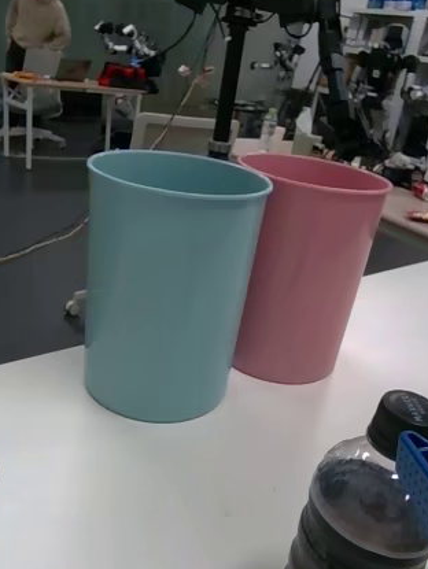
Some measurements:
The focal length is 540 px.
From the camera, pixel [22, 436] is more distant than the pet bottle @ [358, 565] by 7.8 inches.
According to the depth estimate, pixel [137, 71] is 199.7 inches from the camera.
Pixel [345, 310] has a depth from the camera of 23.0 inches.
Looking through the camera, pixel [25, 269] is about 116.1 inches away.
